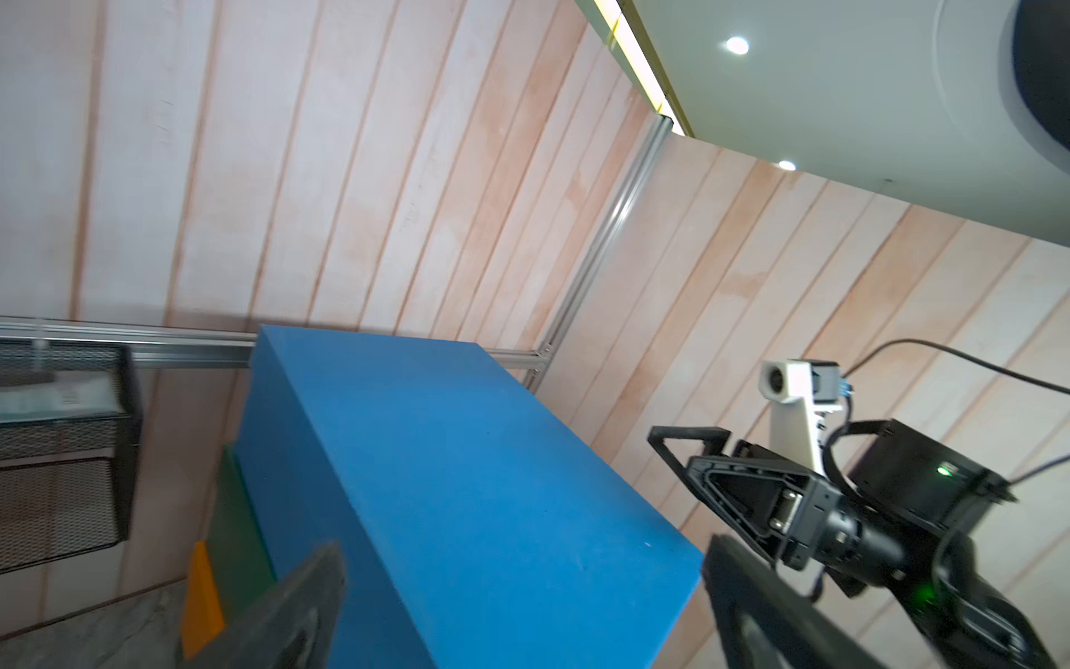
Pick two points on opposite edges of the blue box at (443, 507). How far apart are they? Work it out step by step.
Physical size ≈ 34.7 cm
Edges: (248, 492), (672, 526)
Size in pixels = √((672 − 248)² + (526 − 492)²) = 425 px
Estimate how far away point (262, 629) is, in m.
0.066
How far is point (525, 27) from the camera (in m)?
0.540
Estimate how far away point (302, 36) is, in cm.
37.7
